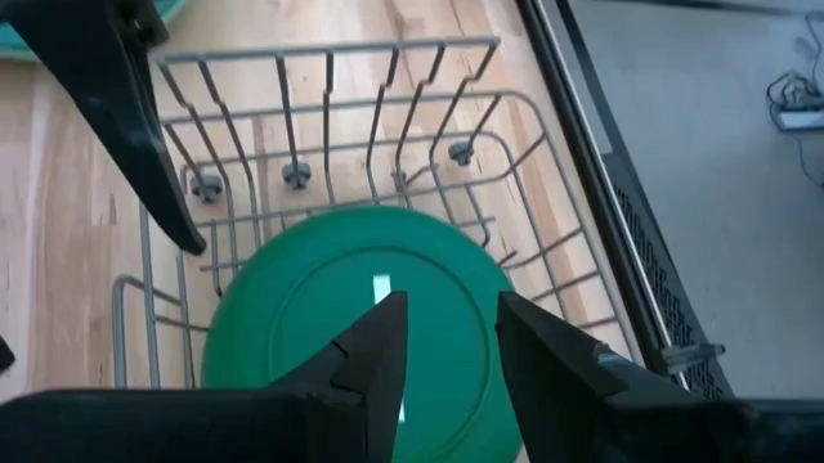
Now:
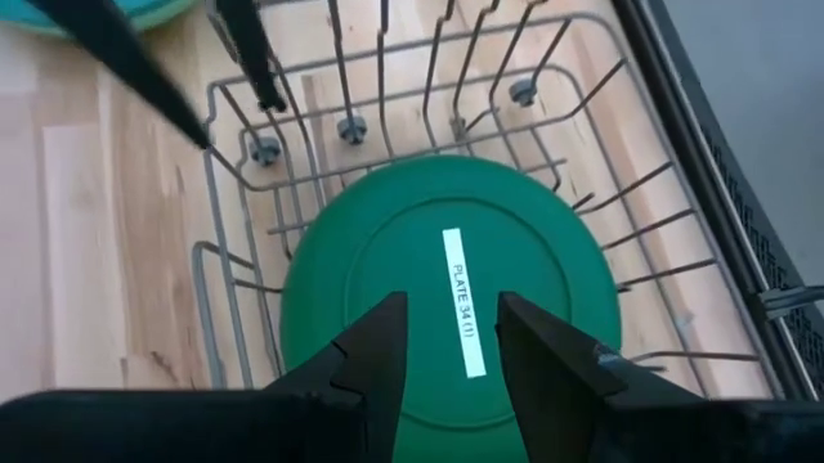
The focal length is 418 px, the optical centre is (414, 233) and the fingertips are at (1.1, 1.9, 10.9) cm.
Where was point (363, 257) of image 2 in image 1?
[294, 299]
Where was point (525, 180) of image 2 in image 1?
[458, 234]
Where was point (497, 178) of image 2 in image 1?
[432, 230]
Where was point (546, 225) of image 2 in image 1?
[473, 278]
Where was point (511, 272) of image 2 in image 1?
[437, 320]
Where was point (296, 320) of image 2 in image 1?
[220, 360]
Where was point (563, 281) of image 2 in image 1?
[483, 331]
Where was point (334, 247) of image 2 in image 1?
[265, 288]
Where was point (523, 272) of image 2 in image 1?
[447, 321]
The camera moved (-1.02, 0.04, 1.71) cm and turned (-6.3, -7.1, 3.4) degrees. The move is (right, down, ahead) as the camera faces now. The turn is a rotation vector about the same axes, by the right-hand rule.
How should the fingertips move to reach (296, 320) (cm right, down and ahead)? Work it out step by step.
In image 1: (220, 360)
Lens distortion: small
Without the rotation = (220, 360) rotated by (6.3, 7.1, -3.4) degrees = (290, 316)
Parallax in x = 290 − 296 = -6 px, too small to triangulate
Depth ≈ 26.6 cm
Right of the camera = (x − centre x) × depth ÷ focal length = (296 − 414) × 26.6 ÷ 418 = -7.5 cm
Down from the camera = (y − centre y) × depth ÷ focal length = (320 − 233) × 26.6 ÷ 418 = 5.5 cm
Offset = (right, down, depth) − fingertips = (-7.5, 5.5, 26.6) − (1.1, 1.9, 10.9) = (-8.6, 3.6, 15.7) cm
Would closing now pinch that exact spot? no
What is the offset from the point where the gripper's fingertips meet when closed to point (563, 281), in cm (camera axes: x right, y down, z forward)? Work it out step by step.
In image 1: (483, 331)
Lens distortion: small
Without the rotation = (483, 331) rotated by (6.3, 7.1, -3.4) degrees = (540, 280)
Parallax in x = 540 − 563 = -23 px
Pixels from centre = 540 − 414 = 126 px
Depth = (focal length × move right − pixels from centre × move ahead) ÷ parallax = (418 × (-1.02) − 126 × 1.71) ÷ (-23) = (-426.36 − 215.46) ÷ (-23) = -641.82 ÷ (-23) = 27.9 cm
Right of the camera = (x − centre x) × depth ÷ focal length = (563 − 414) × 27.9 ÷ 418 = 9.9 cm
Down from the camera = (y − centre y) × depth ÷ focal length = (281 − 233) × 27.9 ÷ 418 = 3.2 cm
Offset = (right, down, depth) − fingertips = (9.9, 3.2, 27.9) − (1.1, 1.9, 10.9) = (8.8, 1.3, 17.0) cm
Would closing now pinch that exact spot? no
